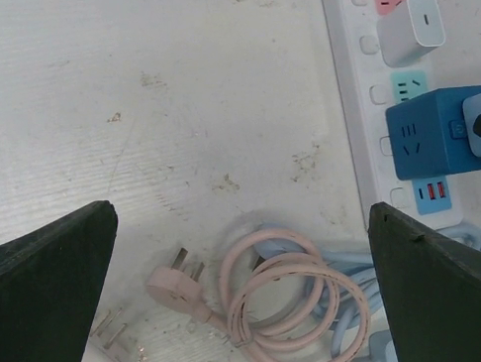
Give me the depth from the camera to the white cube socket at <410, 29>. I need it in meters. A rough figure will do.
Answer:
0.31 meters.
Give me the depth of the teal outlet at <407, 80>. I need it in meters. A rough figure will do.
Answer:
0.36 meters.
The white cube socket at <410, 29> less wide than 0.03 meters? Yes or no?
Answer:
No.
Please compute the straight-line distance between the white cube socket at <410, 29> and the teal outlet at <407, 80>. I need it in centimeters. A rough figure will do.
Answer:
5 centimeters.
